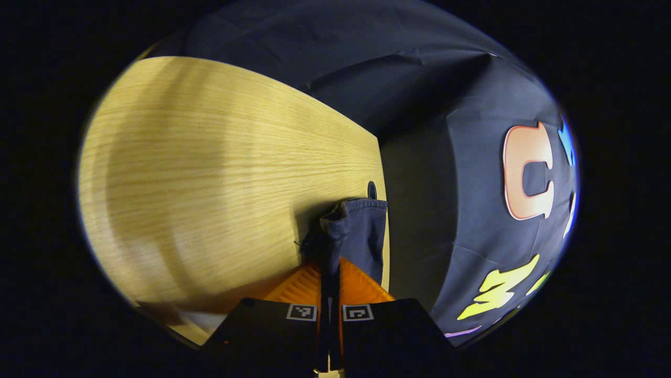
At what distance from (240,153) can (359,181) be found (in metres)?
0.199

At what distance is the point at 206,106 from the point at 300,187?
105 millimetres

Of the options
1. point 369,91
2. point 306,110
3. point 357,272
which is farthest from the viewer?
point 369,91

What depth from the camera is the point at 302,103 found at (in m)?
0.149

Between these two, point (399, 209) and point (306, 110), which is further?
point (399, 209)

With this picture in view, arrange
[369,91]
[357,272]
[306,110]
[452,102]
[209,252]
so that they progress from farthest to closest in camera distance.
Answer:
[369,91], [452,102], [306,110], [357,272], [209,252]

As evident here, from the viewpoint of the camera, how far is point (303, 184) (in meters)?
0.146

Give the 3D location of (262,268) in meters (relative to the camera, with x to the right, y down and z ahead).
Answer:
(-0.049, 0.060, 0.098)

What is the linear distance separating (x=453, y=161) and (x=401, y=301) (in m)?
0.351

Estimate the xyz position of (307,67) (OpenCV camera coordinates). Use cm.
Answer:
(-6.3, -35.8, 30.9)

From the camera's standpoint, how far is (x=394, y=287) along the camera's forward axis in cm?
44.2

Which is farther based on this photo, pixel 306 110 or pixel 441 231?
pixel 441 231

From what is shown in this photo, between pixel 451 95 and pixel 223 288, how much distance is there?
501 mm

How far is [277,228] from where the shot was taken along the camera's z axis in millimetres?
116

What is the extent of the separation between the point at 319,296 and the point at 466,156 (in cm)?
39.0

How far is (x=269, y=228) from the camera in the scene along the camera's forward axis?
0.358ft

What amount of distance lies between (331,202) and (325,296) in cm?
11.6

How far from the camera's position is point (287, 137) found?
131 millimetres

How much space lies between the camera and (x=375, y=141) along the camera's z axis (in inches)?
15.01

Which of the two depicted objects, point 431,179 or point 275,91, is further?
point 431,179

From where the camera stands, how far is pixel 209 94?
0.068 metres

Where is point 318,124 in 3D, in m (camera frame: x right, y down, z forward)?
(-0.016, -0.086, 0.173)

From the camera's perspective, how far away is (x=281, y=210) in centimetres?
12.1
